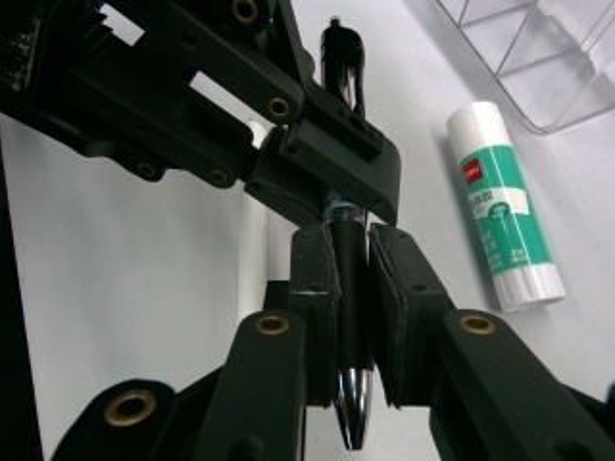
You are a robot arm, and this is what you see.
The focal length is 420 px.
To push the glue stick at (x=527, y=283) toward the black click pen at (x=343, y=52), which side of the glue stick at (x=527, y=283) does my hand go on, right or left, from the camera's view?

right

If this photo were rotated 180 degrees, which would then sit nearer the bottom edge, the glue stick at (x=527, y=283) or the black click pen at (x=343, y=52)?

the black click pen

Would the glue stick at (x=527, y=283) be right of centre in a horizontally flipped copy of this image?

no

